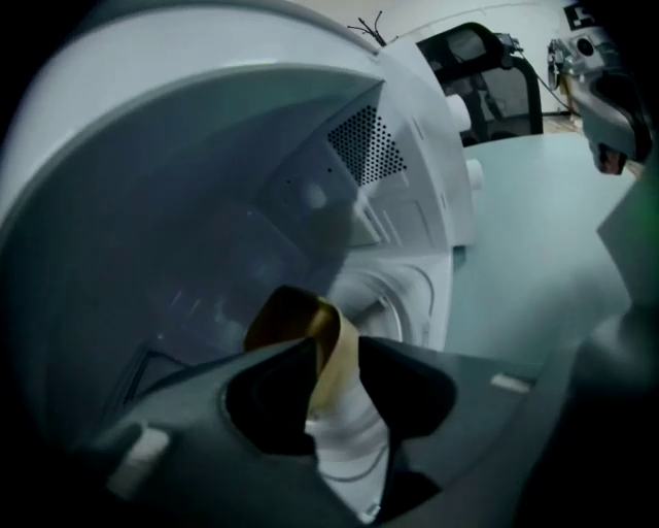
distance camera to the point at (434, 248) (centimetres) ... 16.4
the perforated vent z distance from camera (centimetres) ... 11.3
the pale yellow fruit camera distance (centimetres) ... not in the image
